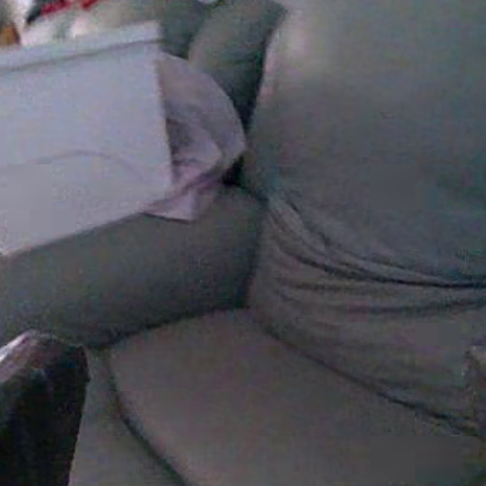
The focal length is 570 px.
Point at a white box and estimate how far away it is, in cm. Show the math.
Position in the image: (40, 139)
Endpoints: (16, 49), (50, 241)
Size in the image = sqrt((50 - 16)^2 + (241 - 49)^2) = 195 px
Physical size ≈ 27.5 cm
Depth = focal length * physical size / size in the image = 570 * 27.5 / 195 = 80.4 cm
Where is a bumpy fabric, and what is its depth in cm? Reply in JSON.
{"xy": [449, 135], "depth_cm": 61.5}
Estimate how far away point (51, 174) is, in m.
0.860
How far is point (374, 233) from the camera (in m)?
0.718
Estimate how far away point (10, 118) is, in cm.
80.2
